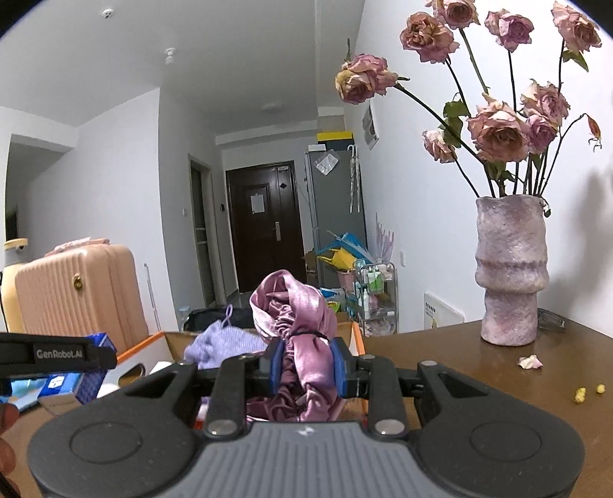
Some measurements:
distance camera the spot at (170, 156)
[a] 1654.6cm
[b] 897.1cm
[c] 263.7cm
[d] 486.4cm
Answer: [c] 263.7cm
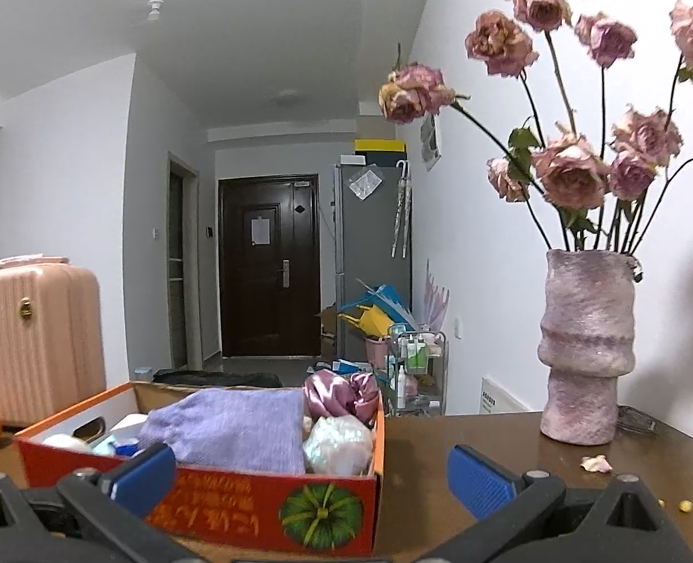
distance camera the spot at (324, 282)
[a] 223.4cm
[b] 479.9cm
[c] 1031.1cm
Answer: [b] 479.9cm
